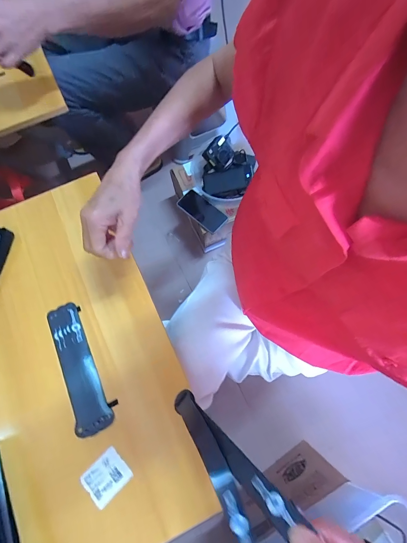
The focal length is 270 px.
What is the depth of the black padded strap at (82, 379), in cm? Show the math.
Endpoints: (67, 303), (99, 432)
Actual size ≈ 20.7 cm
Size in the image = √((99 − 67)² + (432 − 303)²) = 133 px
Depth = focal length × actual size ÷ size in the image = 270 × 20.7 ÷ 133 = 42.0 cm
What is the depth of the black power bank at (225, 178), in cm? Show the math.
Endpoints: (203, 187), (252, 175)
Actual size ≈ 15.7 cm
Size in the image = √((252 − 203)² + (187 − 175)²) = 50 px
Depth = focal length × actual size ÷ size in the image = 270 × 15.7 ÷ 50 = 84.8 cm
